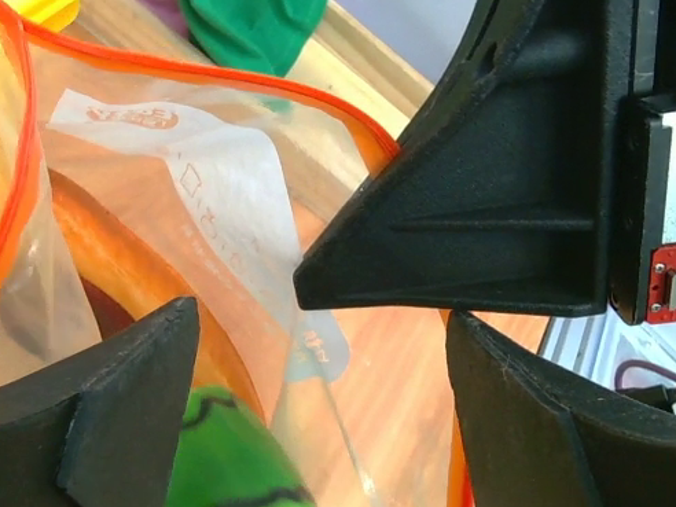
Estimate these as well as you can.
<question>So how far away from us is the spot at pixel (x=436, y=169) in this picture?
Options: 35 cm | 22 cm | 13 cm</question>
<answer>13 cm</answer>
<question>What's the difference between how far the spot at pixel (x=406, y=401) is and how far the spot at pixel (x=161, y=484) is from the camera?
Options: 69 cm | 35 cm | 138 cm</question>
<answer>35 cm</answer>
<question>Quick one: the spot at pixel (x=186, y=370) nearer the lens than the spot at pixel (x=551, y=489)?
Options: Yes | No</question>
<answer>No</answer>
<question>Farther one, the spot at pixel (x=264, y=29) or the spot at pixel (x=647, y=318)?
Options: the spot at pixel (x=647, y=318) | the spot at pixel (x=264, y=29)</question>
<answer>the spot at pixel (x=264, y=29)</answer>
